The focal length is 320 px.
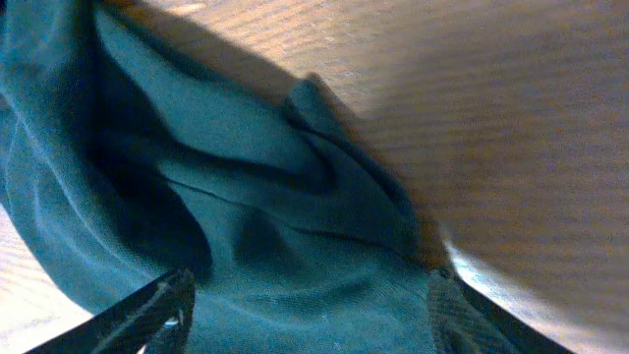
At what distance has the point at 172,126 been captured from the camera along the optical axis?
0.451 ft

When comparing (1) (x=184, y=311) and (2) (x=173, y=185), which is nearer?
(1) (x=184, y=311)

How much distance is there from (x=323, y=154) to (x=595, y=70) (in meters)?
0.085

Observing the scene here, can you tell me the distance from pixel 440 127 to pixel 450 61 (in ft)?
0.073

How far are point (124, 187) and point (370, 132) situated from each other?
0.109 meters

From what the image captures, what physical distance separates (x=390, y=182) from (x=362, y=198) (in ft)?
0.041

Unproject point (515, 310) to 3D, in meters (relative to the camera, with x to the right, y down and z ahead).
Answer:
(0.068, 0.045, 0.106)

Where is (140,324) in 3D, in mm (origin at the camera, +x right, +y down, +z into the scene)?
(-37, 32, 68)

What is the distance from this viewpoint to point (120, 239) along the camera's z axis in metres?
0.126

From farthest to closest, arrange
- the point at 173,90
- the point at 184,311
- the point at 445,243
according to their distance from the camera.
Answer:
the point at 173,90 → the point at 445,243 → the point at 184,311

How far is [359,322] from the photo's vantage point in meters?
0.122

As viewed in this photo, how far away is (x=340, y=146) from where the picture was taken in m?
0.118

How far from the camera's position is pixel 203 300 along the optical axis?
148 millimetres

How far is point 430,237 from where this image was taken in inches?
4.55

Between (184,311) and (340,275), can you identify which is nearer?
(184,311)

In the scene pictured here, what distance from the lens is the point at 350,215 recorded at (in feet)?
0.374

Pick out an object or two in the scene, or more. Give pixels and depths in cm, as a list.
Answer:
- dark fabric (255, 216): 12.3 cm

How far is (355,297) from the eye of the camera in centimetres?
11.7
